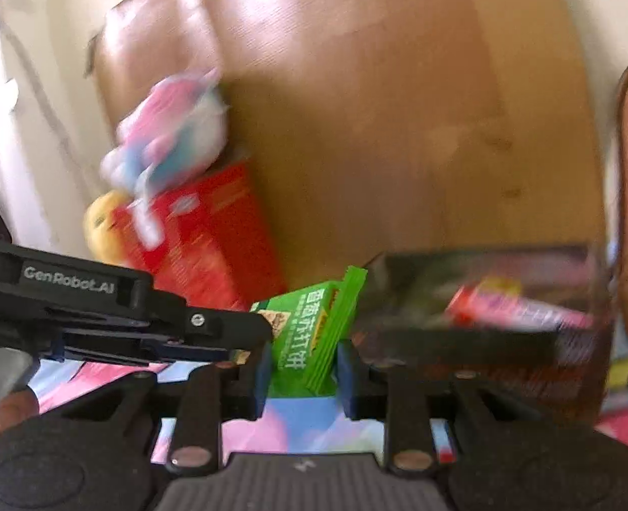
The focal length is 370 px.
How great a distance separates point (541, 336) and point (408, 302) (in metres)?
0.142

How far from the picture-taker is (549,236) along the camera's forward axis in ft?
1.109

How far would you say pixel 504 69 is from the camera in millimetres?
278

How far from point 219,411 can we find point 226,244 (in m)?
0.380

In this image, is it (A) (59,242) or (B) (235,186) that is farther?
(A) (59,242)

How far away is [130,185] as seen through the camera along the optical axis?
422 millimetres

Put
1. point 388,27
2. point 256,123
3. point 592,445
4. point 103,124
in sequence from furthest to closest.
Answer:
point 103,124
point 256,123
point 388,27
point 592,445

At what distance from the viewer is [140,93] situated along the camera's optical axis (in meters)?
0.542

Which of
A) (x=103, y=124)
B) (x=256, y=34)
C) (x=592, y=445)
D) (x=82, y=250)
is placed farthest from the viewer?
(x=82, y=250)

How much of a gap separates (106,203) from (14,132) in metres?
0.355

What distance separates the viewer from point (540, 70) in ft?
0.852

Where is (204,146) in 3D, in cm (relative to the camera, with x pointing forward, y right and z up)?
(41.8, -12.8, 12.9)

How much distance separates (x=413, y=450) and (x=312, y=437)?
8.78 inches

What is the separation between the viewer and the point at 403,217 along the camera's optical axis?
1.369 ft

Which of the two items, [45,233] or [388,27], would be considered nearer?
[388,27]

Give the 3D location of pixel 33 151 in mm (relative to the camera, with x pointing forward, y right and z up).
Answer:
(610, -589, 222)

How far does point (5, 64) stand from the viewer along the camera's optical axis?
0.528 metres

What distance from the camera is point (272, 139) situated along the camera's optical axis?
1.507ft

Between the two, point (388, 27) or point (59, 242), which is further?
point (59, 242)

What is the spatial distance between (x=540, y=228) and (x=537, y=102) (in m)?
0.130

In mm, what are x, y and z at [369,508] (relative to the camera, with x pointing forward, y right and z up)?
(46, 8, -37)

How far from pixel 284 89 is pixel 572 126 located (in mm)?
319

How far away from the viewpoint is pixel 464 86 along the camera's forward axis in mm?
308
